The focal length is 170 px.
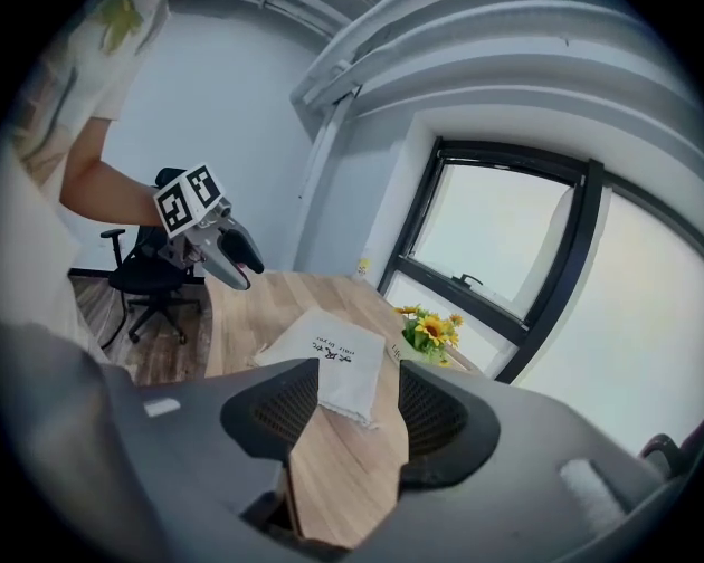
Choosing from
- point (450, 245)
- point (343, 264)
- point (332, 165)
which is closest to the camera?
point (450, 245)

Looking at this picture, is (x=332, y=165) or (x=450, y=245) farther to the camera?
(x=332, y=165)

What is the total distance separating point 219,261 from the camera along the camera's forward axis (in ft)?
0.685

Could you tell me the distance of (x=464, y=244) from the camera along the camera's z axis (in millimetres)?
826

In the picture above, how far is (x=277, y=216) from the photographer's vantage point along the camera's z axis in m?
1.550

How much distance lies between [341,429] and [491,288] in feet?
2.966

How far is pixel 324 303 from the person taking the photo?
61.6 centimetres

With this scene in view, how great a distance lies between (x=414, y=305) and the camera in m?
1.062

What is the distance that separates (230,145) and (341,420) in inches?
73.92

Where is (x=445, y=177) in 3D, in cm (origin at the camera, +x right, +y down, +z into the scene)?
(58.8, -66.3, 87.7)

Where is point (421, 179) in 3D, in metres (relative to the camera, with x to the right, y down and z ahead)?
(0.441, -0.651, 0.922)

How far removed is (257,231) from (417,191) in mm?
1456

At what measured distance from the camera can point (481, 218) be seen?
29.02 inches

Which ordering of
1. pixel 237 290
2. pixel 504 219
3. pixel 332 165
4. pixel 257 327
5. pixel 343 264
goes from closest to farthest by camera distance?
pixel 257 327
pixel 237 290
pixel 504 219
pixel 343 264
pixel 332 165

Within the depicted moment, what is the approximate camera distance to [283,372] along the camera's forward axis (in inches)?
2.94

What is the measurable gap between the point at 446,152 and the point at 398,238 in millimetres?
642

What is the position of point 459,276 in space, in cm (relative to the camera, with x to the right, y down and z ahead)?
(60.9, -2.7, 85.3)

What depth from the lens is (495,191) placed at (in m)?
0.653

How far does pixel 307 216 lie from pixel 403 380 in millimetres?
1424

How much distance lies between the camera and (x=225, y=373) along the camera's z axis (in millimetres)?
249

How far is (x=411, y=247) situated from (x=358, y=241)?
1.215 feet

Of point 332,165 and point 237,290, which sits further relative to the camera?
point 332,165
